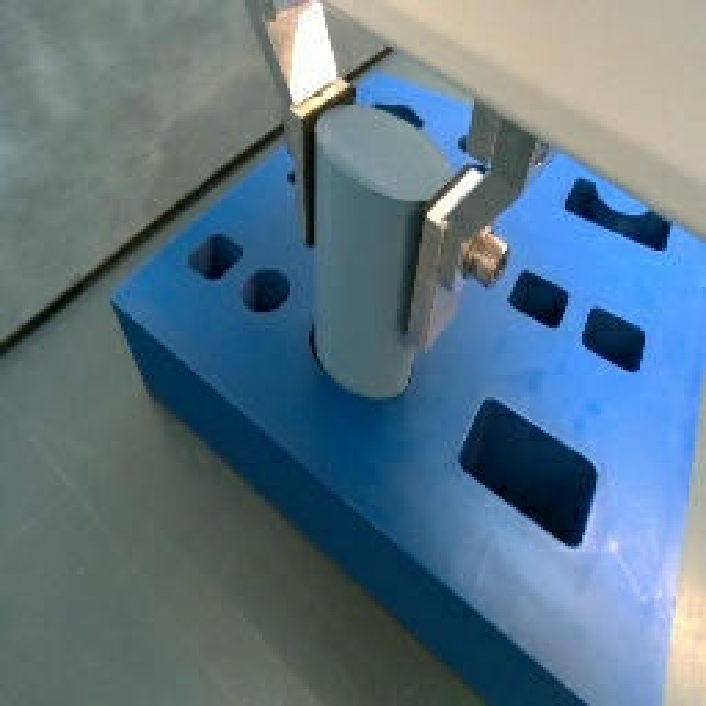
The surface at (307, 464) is 49mm above the table.
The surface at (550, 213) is 49mm above the table.
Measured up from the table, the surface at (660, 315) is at 48mm.
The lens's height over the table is 182mm.
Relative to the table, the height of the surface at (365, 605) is 0mm.
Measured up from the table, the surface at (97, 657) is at 0mm.
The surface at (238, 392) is 49mm above the table.
